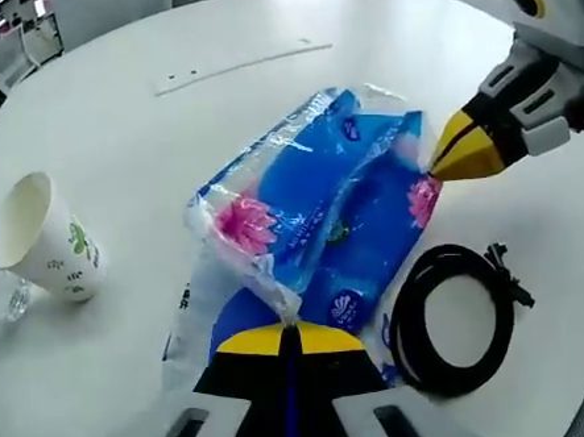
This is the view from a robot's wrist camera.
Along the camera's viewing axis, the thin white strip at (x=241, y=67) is 34.1 centimeters out.
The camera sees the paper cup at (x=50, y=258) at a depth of 11.6 centimeters.
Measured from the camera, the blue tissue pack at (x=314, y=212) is 14.2 centimeters away.
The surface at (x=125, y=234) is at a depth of 19.4 centimeters.
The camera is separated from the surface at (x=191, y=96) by 30.1 centimeters.
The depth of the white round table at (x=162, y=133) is 26.3 centimeters.
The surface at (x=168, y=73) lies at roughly 34.4 centimeters from the camera.
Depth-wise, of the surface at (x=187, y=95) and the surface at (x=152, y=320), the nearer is the surface at (x=152, y=320).
